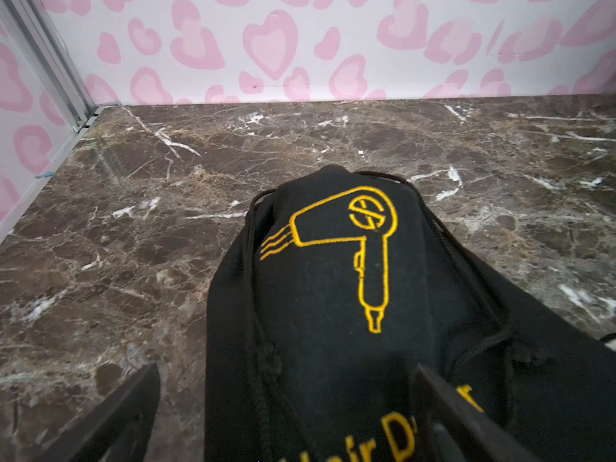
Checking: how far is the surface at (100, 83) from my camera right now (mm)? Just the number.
349
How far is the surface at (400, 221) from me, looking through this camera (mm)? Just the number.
127
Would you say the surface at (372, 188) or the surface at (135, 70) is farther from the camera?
surface at (135, 70)
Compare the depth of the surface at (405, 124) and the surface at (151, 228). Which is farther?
surface at (405, 124)
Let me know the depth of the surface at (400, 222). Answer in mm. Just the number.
126
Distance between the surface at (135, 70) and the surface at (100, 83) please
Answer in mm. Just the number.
59
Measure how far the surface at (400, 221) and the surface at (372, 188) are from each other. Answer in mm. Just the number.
21
